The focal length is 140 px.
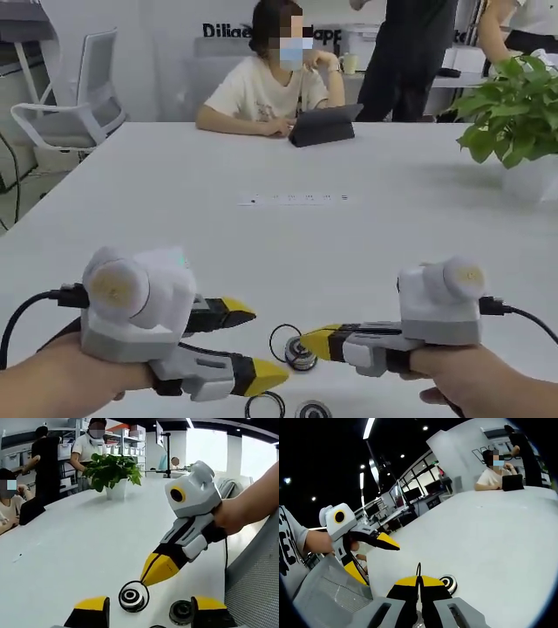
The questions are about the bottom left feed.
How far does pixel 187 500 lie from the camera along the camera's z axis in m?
0.19

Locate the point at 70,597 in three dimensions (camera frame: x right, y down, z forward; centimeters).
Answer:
(-14.4, 14.2, 22.4)

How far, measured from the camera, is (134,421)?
4.11m

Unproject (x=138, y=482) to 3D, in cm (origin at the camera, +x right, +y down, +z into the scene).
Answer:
(-0.7, -22.7, 75.3)

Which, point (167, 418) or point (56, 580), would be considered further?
point (167, 418)

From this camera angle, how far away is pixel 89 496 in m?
1.01

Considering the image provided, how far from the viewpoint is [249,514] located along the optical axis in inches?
7.47

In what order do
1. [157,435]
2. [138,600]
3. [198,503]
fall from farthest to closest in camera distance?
[157,435] > [138,600] > [198,503]

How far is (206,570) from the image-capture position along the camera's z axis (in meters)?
0.27

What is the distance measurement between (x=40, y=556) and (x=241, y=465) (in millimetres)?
5880

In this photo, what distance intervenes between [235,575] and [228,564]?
0.05m

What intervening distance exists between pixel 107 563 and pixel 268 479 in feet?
1.30

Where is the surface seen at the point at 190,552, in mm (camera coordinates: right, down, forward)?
(64, 37, 163)

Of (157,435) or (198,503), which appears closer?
(198,503)

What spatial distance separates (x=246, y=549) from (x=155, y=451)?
5.71 meters

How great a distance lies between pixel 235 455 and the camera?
3900mm

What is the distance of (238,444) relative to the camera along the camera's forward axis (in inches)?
144.89

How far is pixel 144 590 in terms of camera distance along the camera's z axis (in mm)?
240

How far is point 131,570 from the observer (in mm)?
292

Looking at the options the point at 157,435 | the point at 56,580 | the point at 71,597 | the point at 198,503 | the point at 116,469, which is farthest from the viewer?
the point at 157,435

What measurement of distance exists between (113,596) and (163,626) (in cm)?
10.9

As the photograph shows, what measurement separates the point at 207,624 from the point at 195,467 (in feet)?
0.65

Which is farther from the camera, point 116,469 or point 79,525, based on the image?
point 116,469
